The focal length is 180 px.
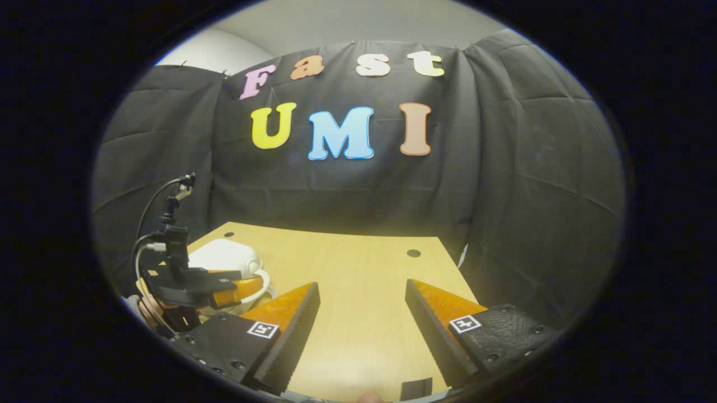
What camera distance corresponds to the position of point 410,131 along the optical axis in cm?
75.4

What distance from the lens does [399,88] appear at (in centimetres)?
70.4

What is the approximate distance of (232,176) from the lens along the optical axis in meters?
0.914

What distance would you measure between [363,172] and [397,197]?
0.212 metres

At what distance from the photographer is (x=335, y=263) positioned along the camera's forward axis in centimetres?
56.9

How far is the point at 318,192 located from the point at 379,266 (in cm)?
52.4

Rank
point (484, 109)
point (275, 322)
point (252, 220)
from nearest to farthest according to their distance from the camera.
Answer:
point (275, 322), point (484, 109), point (252, 220)

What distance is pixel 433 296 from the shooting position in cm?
10.8

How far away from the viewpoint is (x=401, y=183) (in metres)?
0.823

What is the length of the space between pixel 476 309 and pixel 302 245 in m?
0.674

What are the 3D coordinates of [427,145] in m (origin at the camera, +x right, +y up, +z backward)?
(0.321, 0.328, -0.763)

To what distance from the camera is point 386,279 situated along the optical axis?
498mm

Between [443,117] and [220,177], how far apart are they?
1.400 meters

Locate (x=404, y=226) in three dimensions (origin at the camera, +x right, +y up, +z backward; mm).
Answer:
(220, -117, -872)

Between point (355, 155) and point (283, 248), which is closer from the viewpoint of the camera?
point (283, 248)

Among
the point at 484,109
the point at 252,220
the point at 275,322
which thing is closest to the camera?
the point at 275,322

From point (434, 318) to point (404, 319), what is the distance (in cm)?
35.6

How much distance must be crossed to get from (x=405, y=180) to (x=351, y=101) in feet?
1.753

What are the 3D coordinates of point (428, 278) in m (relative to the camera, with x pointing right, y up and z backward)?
(0.214, -0.255, -0.488)

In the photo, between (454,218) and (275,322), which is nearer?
(275,322)

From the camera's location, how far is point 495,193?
24.80 inches

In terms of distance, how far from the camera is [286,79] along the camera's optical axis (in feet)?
2.469
